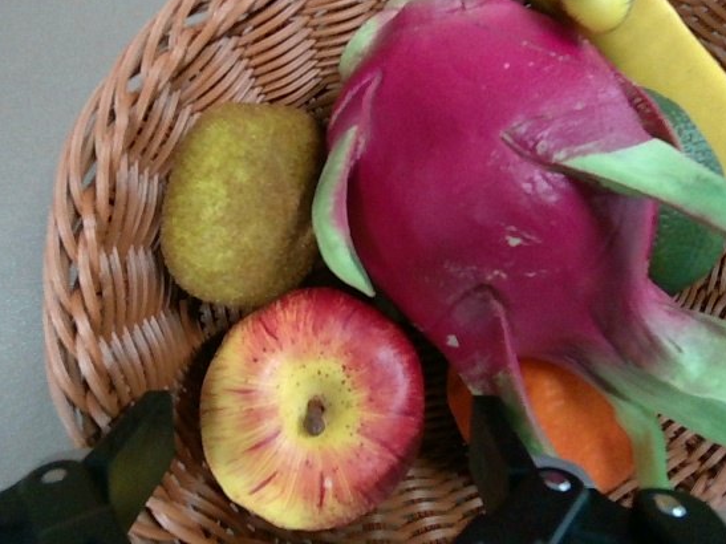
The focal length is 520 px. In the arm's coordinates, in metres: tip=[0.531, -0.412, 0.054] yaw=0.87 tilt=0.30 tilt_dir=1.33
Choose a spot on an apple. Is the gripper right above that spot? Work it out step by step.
Apple: at (312, 408)
Where the gripper would land: (322, 425)
Gap right in the picture ≈ -0.005 m
Gap up in the picture ≈ 0.011 m
Picture right, in the arm's axes = (cos(yaw), sin(yaw)) = (cos(0.87), sin(0.87)) = (0.645, 0.764)
Picture up, in the arm's axes = (-sin(yaw), cos(yaw)) = (-0.764, 0.645)
Move = gap right · picture right + gap up · picture up = -0.005 · (0.645, 0.764) + 0.011 · (-0.764, 0.645) = (-0.012, 0.003) m
New position = tip + move = (0.531, -0.412) + (-0.012, 0.003) = (0.519, -0.409) m
Length of the move = √((-0.012)² + 0.003²) = 0.012 m
Lined up (within 0.02 m)? 0.012 < 0.02, so yes
